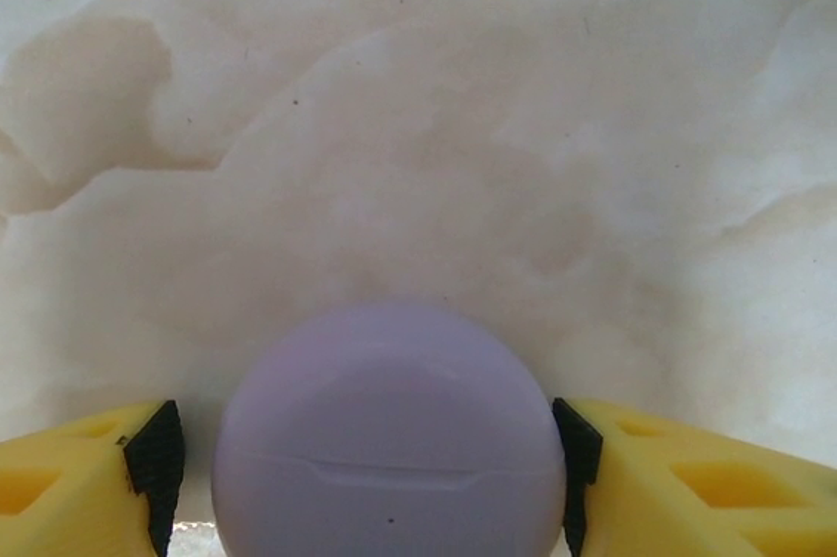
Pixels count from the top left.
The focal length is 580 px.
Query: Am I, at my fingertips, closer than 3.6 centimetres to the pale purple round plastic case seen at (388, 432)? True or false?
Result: true
